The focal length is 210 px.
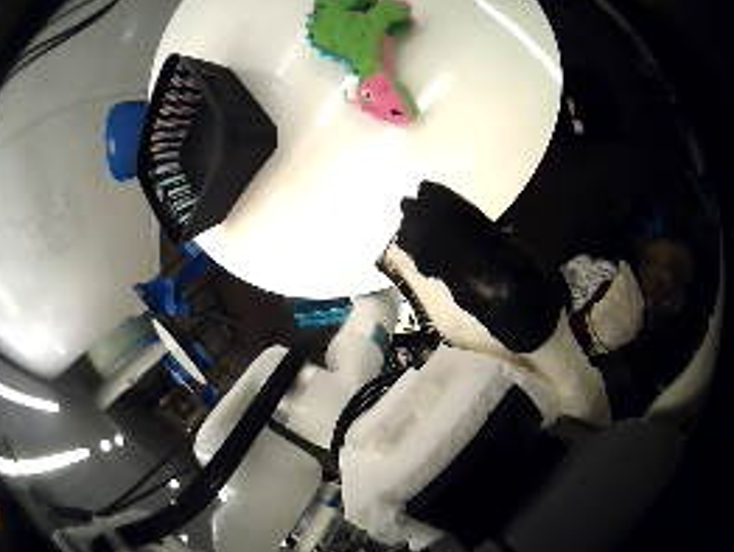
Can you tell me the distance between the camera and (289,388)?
0.244 meters

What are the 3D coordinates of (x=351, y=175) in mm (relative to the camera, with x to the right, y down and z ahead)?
(-22, -163, 323)

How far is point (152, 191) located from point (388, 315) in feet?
2.169

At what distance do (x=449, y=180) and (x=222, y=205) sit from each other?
0.443 meters

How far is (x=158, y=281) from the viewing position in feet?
4.694

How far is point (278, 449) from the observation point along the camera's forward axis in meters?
0.180

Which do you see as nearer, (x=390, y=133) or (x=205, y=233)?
(x=390, y=133)

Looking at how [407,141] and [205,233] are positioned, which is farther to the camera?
[205,233]

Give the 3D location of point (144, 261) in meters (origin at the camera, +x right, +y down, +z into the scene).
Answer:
(-3.680, -0.255, 2.335)

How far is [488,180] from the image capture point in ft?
0.859

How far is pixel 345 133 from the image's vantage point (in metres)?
0.292

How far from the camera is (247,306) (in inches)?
84.48

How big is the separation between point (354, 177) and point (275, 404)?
1.112 feet

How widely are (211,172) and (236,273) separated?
37.7 centimetres

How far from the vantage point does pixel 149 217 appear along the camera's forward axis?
1.928 metres

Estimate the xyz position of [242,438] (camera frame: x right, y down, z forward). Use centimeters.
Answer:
(-11.7, 16.2, 15.1)

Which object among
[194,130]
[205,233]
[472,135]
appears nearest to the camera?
[472,135]

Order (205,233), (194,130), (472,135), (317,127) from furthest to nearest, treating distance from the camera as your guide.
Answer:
(205,233) > (194,130) > (317,127) > (472,135)

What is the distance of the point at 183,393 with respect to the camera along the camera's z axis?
4.164 metres

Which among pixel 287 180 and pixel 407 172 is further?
pixel 287 180

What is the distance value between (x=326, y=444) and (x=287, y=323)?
76.47 inches

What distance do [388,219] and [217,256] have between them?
543 millimetres

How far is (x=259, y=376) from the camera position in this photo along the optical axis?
0.238 m
